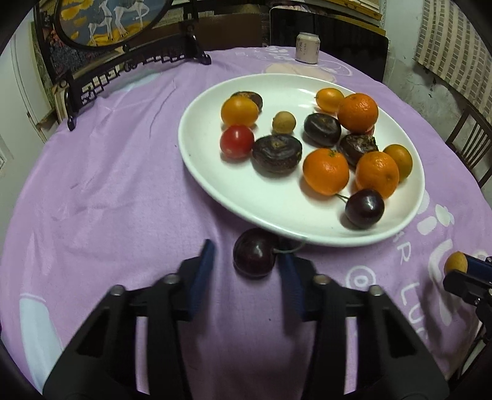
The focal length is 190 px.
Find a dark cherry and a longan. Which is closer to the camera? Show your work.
Dark cherry: pixel (254, 255), depth: about 10.4 cm
Longan: pixel (283, 122), depth: about 17.3 cm
Depths: 10.4 < 17.3
Closer: dark cherry
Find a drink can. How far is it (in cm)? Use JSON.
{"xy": [307, 49], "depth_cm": 36.5}
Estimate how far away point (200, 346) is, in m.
0.09
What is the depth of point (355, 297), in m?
0.07
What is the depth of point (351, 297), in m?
0.07
